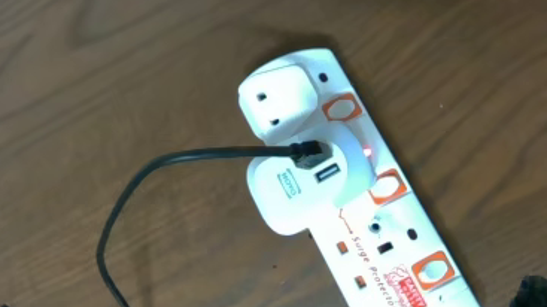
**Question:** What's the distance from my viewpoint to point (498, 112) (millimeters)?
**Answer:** Close to 303 millimeters.

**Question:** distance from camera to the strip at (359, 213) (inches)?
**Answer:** Somewhere near 11.4 inches.

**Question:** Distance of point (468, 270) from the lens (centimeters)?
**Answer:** 29.6 centimeters or so.

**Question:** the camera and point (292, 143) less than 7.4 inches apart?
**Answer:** No

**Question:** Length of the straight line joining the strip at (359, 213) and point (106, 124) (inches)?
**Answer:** Roughly 8.2 inches in a straight line.

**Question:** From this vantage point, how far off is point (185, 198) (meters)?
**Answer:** 0.349 meters from the camera.

